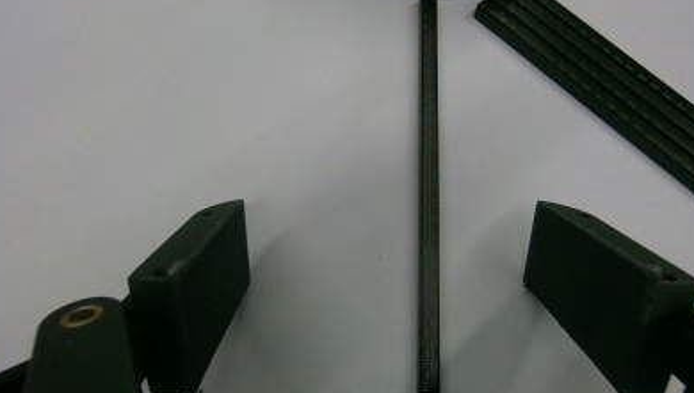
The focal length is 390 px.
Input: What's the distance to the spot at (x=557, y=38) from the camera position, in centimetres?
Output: 13.2 cm
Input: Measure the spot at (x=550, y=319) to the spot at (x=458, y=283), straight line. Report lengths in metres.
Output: 0.025 m
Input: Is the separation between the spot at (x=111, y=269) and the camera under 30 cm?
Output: yes
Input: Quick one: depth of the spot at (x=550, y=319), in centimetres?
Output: 9.9 cm
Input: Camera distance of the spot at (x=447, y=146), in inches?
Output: 4.7 in
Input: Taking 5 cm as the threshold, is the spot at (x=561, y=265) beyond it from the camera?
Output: yes
